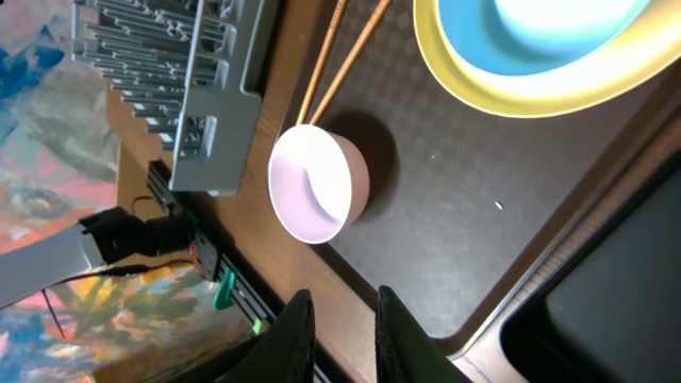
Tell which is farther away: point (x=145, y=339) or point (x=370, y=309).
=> Point (x=145, y=339)
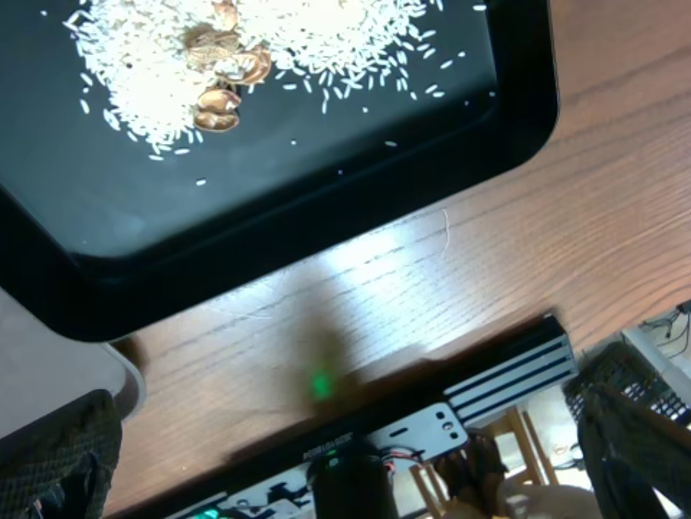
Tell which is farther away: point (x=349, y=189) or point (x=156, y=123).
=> Point (x=349, y=189)
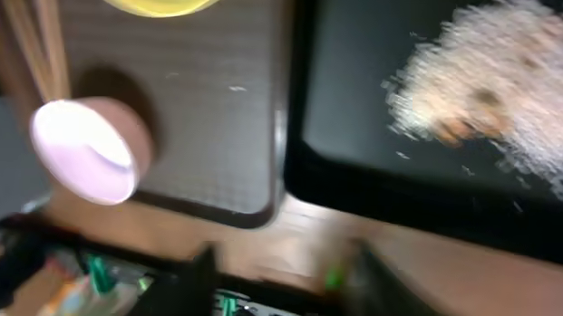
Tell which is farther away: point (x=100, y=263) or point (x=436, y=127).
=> Point (x=100, y=263)
